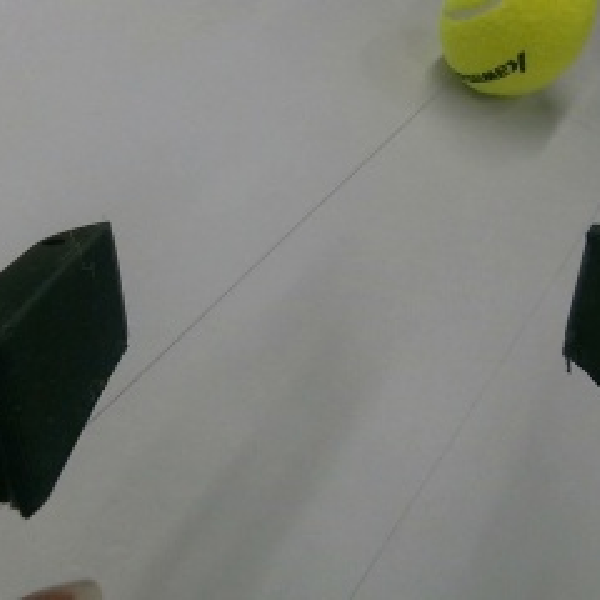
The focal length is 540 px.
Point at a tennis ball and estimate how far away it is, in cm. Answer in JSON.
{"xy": [513, 41], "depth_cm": 22.3}
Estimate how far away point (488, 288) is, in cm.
21.0
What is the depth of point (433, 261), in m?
0.21
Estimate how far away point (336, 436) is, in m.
0.17
